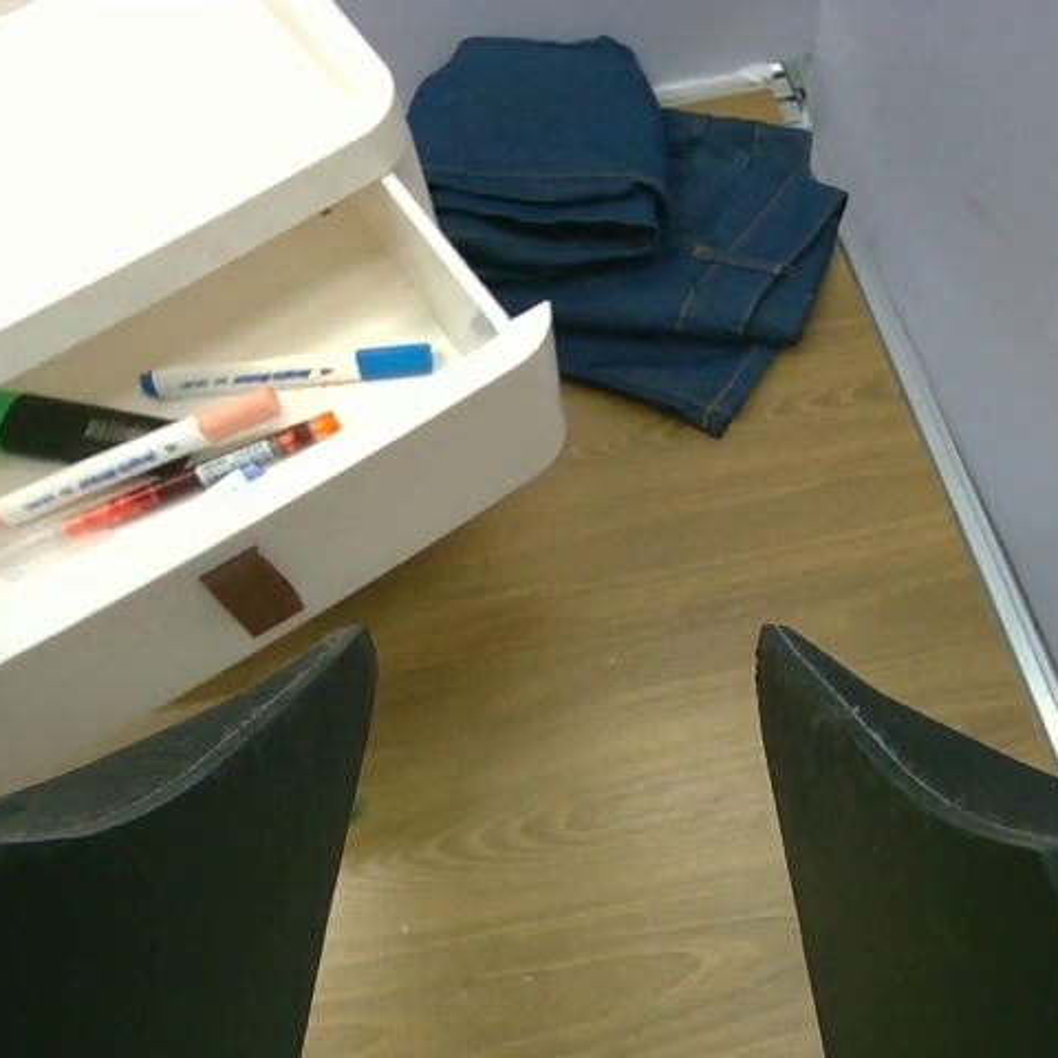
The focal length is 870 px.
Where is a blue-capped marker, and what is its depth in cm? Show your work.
Location: (386, 362)
Opposite edges: (142, 387), (436, 358)
Span in the image = √((436 − 142)² + (387 − 358)²) = 295 px
Physical span ≈ 12.3 cm
Distance from the camera = focal length × physical span ÷ span in the image = 870 × 12.3 ÷ 295 = 36.3 cm
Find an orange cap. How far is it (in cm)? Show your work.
Location: (250, 408)
Opposite edges: (199, 429), (279, 399)
Span in the image = √((279 − 199)² + (429 − 399)²) = 85 px
Physical span ≈ 3.3 cm
Distance from the camera = focal length × physical span ÷ span in the image = 870 × 3.3 ÷ 85 = 33.8 cm
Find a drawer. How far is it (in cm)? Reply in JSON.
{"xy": [29, 649], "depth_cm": 25.4}
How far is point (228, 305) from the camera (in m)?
0.38
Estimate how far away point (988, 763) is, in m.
0.09
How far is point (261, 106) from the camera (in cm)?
33.2
